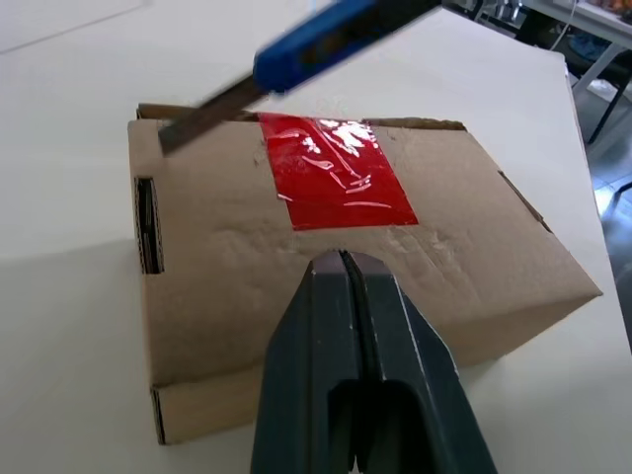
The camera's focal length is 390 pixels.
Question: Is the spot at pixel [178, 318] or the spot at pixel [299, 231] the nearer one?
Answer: The spot at pixel [178, 318]

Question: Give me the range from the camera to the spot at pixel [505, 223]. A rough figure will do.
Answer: 14 centimeters

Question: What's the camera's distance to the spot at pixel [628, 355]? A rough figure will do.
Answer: 18 centimeters

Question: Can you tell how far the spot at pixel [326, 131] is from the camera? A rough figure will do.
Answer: 15 centimeters

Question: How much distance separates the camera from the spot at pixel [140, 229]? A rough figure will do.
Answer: 11 centimeters

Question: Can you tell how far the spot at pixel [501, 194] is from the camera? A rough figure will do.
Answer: 15 centimeters

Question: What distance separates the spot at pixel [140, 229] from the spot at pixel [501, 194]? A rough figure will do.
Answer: 13 centimeters

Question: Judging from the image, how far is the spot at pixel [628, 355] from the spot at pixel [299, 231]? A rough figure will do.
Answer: 18 centimeters

